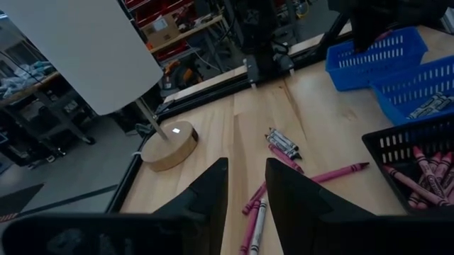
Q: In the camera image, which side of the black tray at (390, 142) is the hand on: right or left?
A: left
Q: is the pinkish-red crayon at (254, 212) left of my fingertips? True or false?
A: false
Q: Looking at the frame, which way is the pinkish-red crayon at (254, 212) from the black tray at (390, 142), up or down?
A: down
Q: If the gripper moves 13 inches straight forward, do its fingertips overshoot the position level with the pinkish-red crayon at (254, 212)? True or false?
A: true
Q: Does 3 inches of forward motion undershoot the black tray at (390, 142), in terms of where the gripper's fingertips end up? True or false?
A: true
